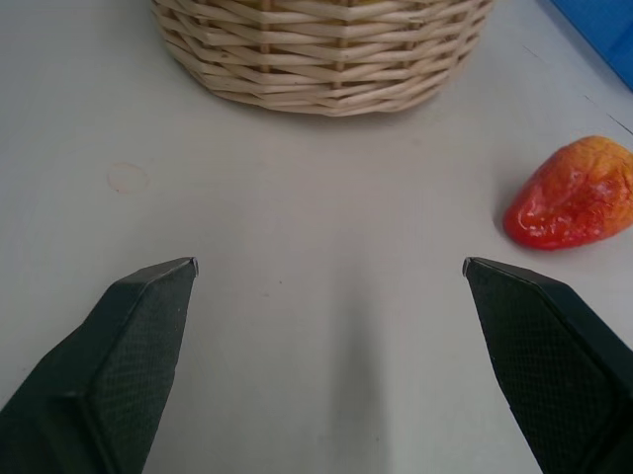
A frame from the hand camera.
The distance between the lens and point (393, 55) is eighteen centimetres.
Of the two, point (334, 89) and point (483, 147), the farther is point (483, 147).
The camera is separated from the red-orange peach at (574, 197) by eighteen centimetres.
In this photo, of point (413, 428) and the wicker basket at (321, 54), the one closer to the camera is point (413, 428).
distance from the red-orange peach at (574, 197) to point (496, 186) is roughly four centimetres
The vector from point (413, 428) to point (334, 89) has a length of fifteen centimetres.
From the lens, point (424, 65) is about nineteen centimetres away.
